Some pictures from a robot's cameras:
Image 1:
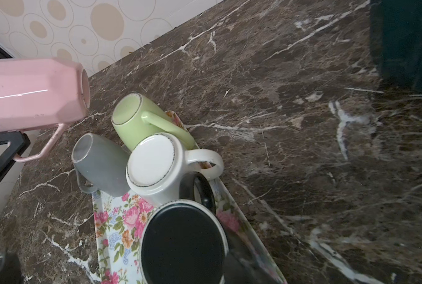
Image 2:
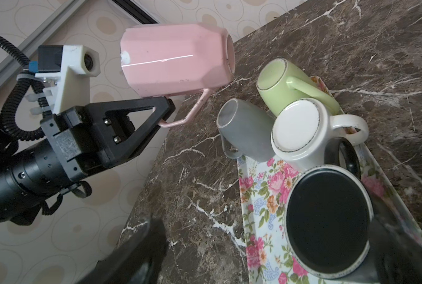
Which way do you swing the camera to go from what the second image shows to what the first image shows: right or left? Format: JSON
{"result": "right"}

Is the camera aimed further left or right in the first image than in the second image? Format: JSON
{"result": "right"}

